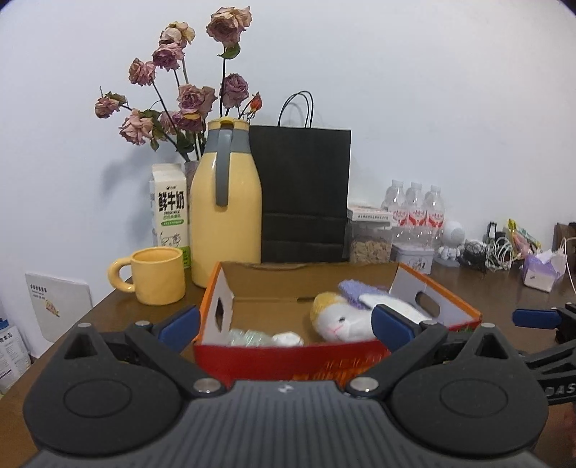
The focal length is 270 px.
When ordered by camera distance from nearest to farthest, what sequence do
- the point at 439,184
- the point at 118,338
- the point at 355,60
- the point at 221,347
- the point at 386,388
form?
the point at 386,388 → the point at 118,338 → the point at 221,347 → the point at 355,60 → the point at 439,184

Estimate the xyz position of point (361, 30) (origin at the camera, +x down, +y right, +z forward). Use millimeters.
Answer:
(-610, 216, 580)

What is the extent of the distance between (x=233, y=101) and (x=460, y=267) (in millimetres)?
737

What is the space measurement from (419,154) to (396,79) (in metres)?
0.231

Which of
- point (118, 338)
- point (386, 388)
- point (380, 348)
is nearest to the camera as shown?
point (386, 388)

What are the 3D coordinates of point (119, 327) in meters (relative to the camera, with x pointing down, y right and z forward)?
(0.126, -0.243, 0.322)

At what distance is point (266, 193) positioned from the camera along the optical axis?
1.952 ft

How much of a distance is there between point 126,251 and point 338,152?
2.185 feet

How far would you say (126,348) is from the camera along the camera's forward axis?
3.13 inches

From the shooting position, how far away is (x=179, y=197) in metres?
0.535

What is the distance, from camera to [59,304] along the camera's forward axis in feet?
2.462

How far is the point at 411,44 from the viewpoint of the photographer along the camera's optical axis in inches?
23.13

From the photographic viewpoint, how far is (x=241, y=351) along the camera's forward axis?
0.212 m

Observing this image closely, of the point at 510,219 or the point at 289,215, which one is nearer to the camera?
the point at 289,215

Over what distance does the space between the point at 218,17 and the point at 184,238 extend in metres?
0.448

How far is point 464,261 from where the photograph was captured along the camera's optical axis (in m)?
0.691

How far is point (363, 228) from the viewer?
1.914 ft

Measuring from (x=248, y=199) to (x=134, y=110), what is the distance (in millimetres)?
306

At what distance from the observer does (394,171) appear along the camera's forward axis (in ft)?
2.257

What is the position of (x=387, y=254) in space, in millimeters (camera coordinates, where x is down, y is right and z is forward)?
(33, 239, 604)

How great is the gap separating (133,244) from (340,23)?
0.897m

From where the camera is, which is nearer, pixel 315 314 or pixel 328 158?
pixel 315 314
